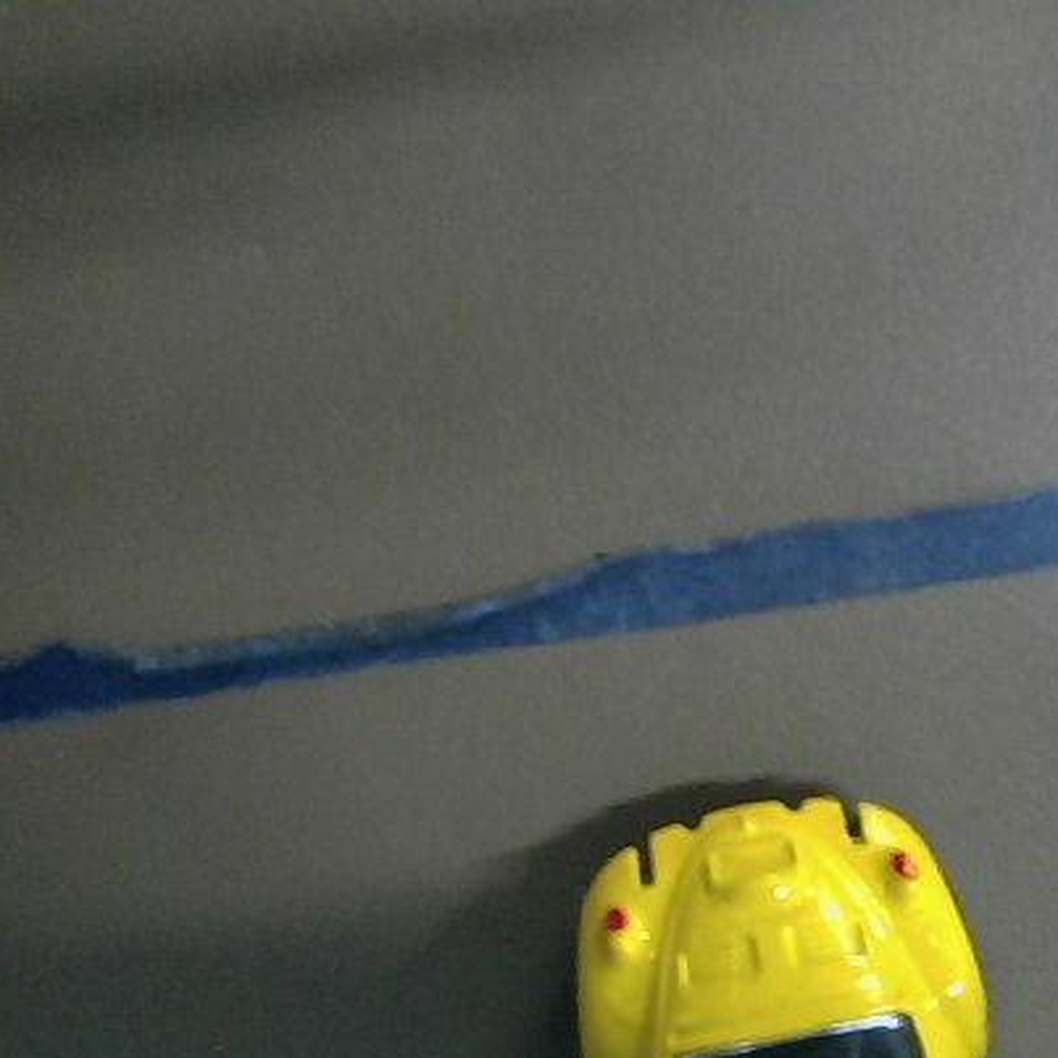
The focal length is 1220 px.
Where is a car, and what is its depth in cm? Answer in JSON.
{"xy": [782, 988], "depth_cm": 12.8}
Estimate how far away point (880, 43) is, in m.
0.13
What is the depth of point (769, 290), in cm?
13.6
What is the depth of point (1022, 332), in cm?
13.9
